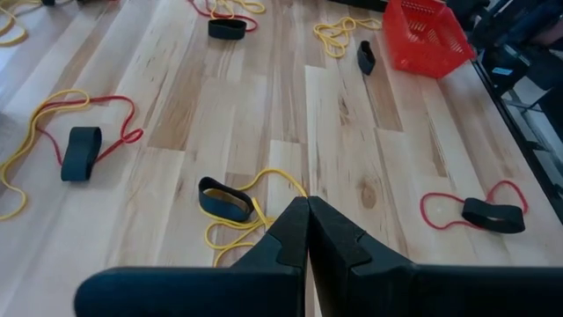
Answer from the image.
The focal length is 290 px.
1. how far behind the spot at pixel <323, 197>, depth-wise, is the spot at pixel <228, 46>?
The gap is 10.3 centimeters.
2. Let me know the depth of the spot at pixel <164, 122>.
Around 30.7 centimeters.
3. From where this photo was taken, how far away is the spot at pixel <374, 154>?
About 34.2 centimeters from the camera.
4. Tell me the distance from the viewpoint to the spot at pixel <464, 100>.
Close to 44.2 centimeters.
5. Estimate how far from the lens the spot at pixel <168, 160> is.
Close to 28.3 centimeters.
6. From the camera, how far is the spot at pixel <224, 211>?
About 25.6 centimeters from the camera.
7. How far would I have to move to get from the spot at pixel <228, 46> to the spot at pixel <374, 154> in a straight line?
24.8 centimeters
